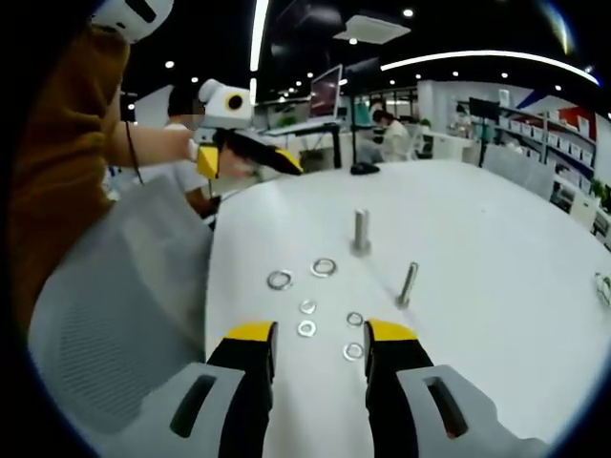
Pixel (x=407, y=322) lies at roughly 18 cm from the camera.
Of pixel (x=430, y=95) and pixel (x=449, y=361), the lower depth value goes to pixel (x=449, y=361).
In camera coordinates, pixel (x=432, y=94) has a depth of 356 cm.
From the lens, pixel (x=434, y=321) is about 17 cm away.
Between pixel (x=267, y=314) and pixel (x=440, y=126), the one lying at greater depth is pixel (x=440, y=126).
